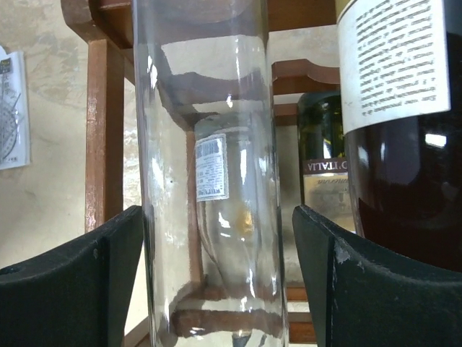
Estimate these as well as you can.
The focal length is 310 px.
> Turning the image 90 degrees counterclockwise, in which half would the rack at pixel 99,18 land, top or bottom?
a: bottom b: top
a: bottom
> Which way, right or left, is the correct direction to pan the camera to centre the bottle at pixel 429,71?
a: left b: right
b: right
